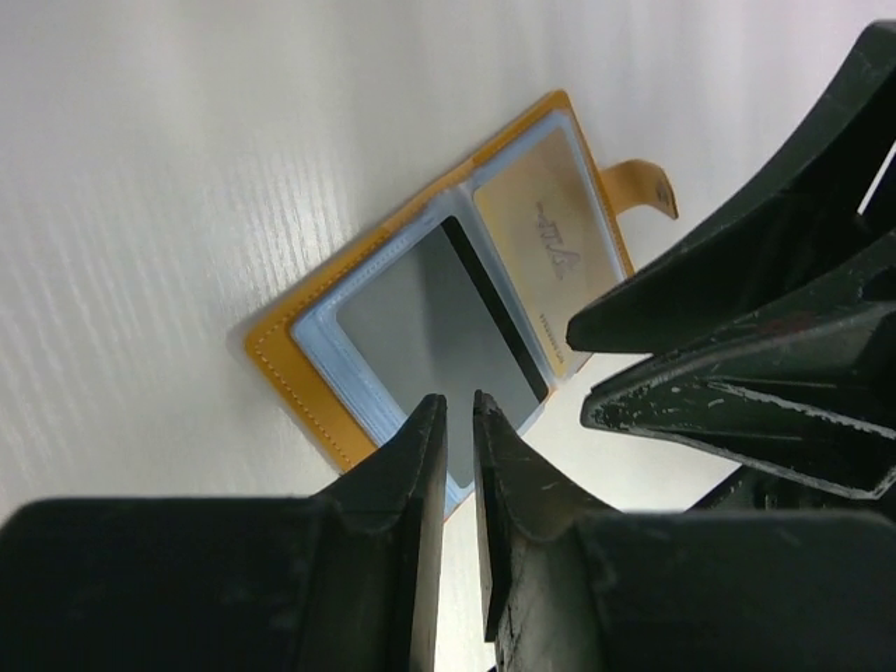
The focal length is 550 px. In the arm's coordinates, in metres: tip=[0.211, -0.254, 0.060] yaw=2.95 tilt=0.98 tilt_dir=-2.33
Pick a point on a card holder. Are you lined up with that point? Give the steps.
Card holder: at (452, 301)
Going straight down, the gripper lands at: (385, 386)
Error right in the image ≈ 0.026 m
Error up in the image ≈ 0.027 m
Image right, in the arm's axes = (cos(yaw), sin(yaw)) = (cos(2.95), sin(2.95)) = (-0.982, 0.190)
Image up, in the arm's axes = (-sin(yaw), cos(yaw)) = (-0.190, -0.982)
Move = error right * image right + error up * image up = 0.026 * (-0.982, 0.190) + 0.027 * (-0.190, -0.982) = (-0.031, -0.022) m
Target = tip + move = (0.211, -0.254) + (-0.031, -0.022) = (0.180, -0.276) m
Distance to move = sqrt((-0.031)^2 + (-0.022)^2) = 0.038 m
Lined up (within 0.02 m)? 0.038 >= 0.02, so no
